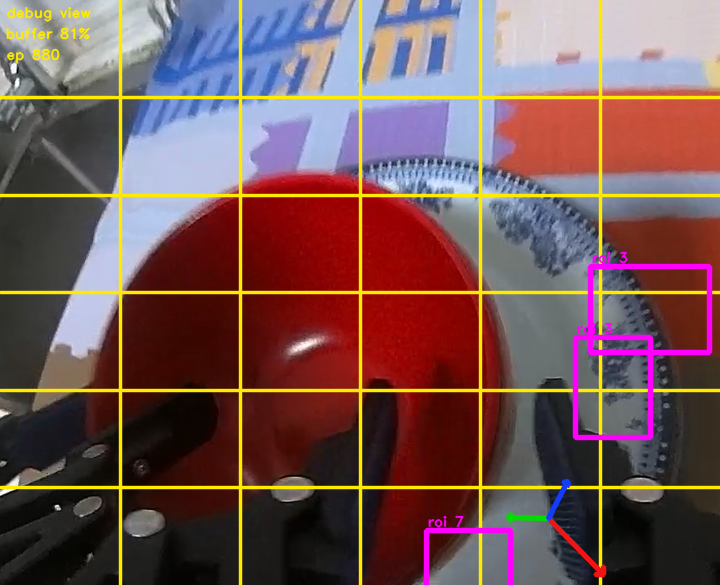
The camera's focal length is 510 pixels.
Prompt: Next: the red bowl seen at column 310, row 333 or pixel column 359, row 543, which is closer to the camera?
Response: It's pixel column 359, row 543.

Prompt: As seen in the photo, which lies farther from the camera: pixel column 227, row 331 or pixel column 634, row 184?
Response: Pixel column 634, row 184 is further.

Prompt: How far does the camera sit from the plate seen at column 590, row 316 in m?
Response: About 0.161 m from the camera.

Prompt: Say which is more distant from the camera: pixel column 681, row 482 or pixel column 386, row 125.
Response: Pixel column 386, row 125 sits farther back.

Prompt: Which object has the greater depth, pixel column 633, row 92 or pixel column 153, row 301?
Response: I think pixel column 633, row 92.

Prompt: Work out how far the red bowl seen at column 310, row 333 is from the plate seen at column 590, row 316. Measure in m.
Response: 0.095 m or so.

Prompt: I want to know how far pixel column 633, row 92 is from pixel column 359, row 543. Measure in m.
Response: I'd say 0.246 m.

